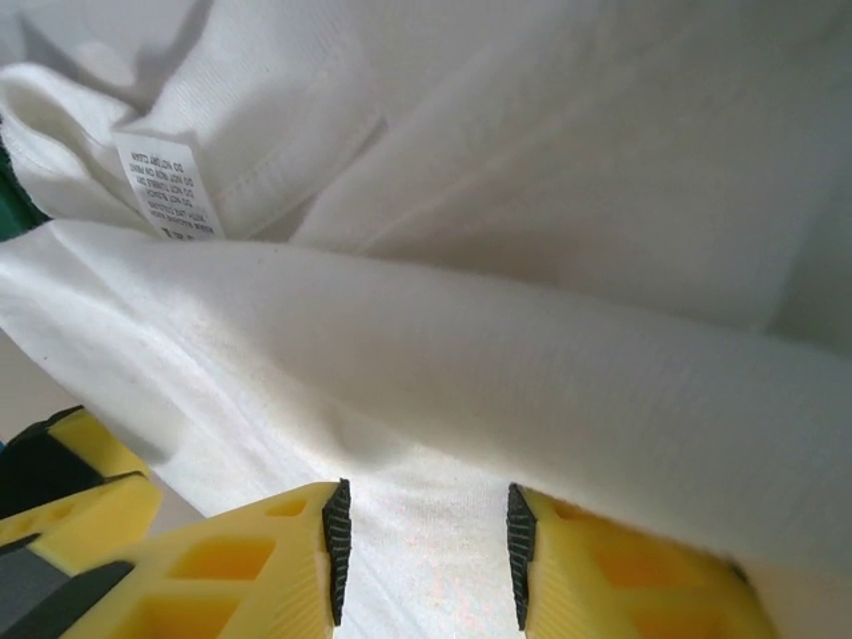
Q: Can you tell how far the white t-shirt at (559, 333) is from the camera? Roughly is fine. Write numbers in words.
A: Seven centimetres.
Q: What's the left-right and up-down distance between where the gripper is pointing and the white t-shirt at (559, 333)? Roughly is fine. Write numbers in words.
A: Two centimetres right, then four centimetres up.
